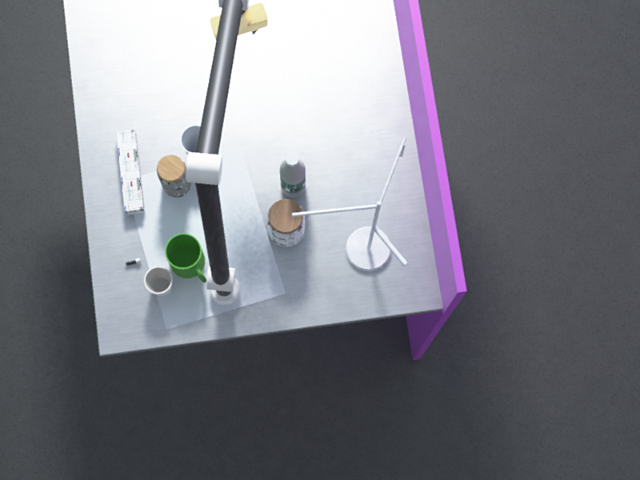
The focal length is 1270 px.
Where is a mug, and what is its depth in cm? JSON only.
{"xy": [186, 256], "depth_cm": 300.3}
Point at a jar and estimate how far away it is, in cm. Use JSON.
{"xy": [173, 176], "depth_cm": 290.2}
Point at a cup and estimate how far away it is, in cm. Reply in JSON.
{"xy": [158, 281], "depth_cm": 298.9}
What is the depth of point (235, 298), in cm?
295.7
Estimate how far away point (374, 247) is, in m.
3.005
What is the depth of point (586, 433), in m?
3.788
